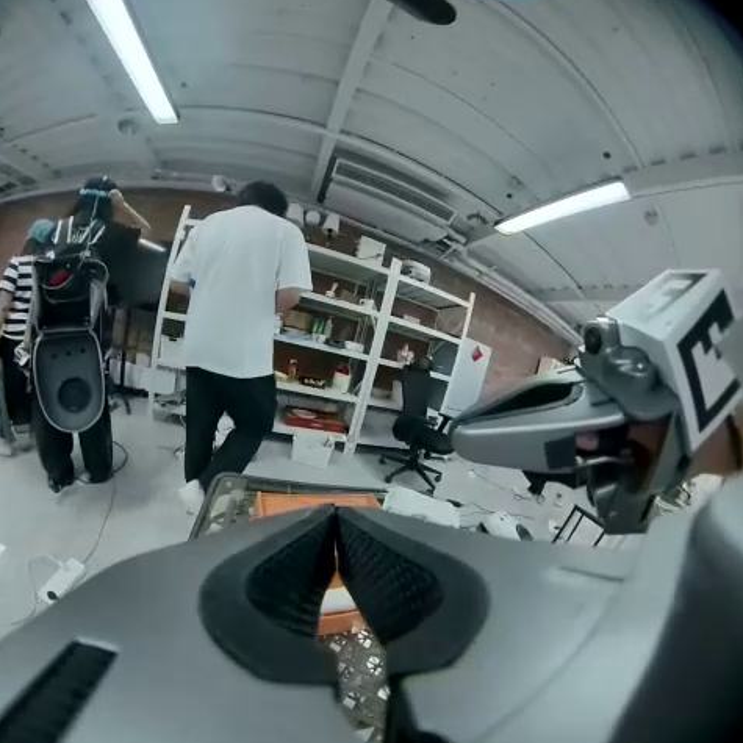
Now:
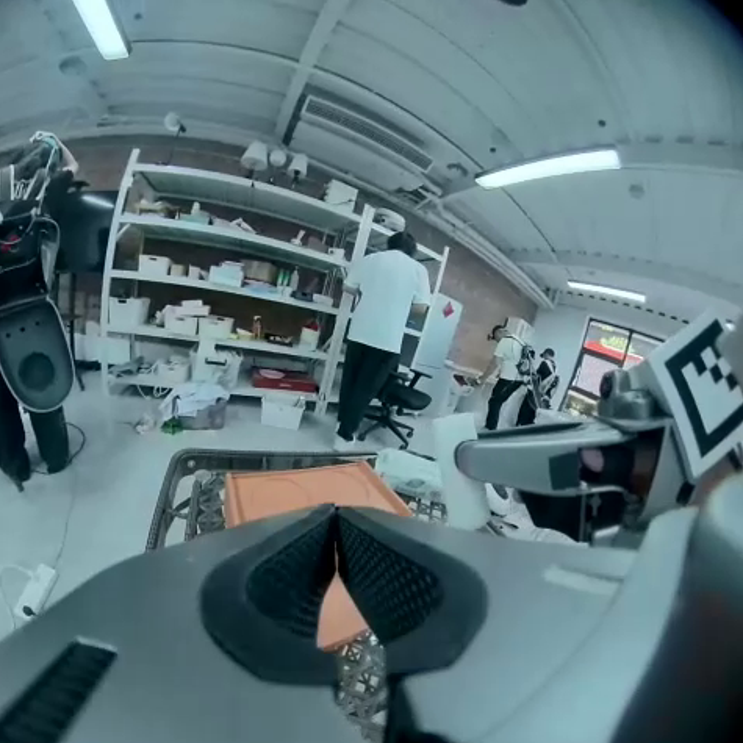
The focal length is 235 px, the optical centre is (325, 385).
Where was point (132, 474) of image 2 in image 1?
[167, 495]
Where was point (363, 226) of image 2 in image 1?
[391, 277]
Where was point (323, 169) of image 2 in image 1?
[353, 225]
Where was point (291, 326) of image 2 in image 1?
[325, 370]
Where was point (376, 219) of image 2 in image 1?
[403, 271]
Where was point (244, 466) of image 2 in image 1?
[273, 489]
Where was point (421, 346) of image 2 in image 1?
[450, 390]
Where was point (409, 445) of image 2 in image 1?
[436, 489]
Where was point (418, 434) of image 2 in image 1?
[446, 478]
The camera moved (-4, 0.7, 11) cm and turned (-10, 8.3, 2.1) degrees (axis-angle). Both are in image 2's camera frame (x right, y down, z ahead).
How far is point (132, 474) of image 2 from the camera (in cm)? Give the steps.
In image 1: (167, 495)
Lens distortion: too large to triangulate
Depth ≈ 102.3 cm
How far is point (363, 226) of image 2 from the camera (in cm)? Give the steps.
In image 1: (391, 277)
Lens distortion: too large to triangulate
Depth ≈ 178.7 cm
